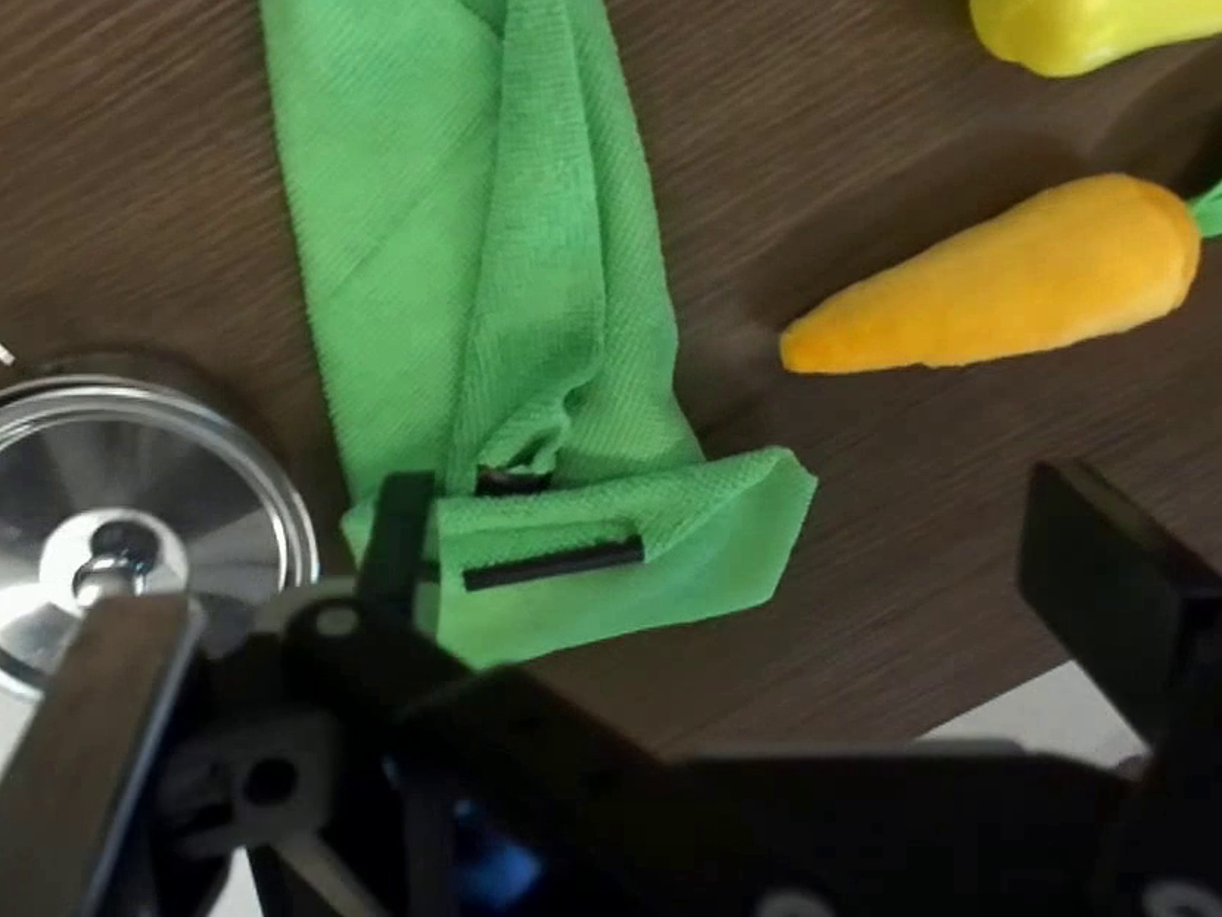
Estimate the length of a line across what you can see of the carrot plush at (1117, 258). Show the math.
Physical span ≈ 4.1 cm
Endpoints: (1079, 180), (1148, 320)
Span in pixels = √((1148 − 1079)² + (320 − 180)²) = 156 px
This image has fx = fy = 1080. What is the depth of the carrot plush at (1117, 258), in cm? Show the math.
Distance = focal length × physical span ÷ span in pixels = 1080 × 4.1 ÷ 156 = 28.4 cm
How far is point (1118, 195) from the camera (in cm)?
28.2
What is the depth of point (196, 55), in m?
0.269
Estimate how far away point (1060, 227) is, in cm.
28.4
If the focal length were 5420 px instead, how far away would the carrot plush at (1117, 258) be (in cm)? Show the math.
Distance = focal length × physical span ÷ span in pixels = 5420 × 4.1 ÷ 156 = 142.4 cm
